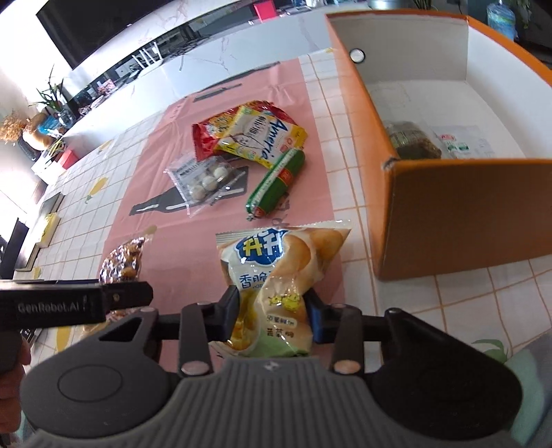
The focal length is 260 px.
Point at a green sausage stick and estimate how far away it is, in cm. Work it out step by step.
Location: (275, 184)
Edges: (264, 177), (284, 192)
Apparent span = √((284 − 264)² + (192 − 177)²) = 25 px
Actual span ≈ 2.3 cm
Depth = focal length × actual span / apparent span = 260 × 2.3 / 25 = 23.9 cm
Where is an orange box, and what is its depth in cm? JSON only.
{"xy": [441, 215], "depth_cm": 10.6}
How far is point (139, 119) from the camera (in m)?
1.575
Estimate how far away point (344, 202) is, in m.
0.221
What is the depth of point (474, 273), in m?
0.152
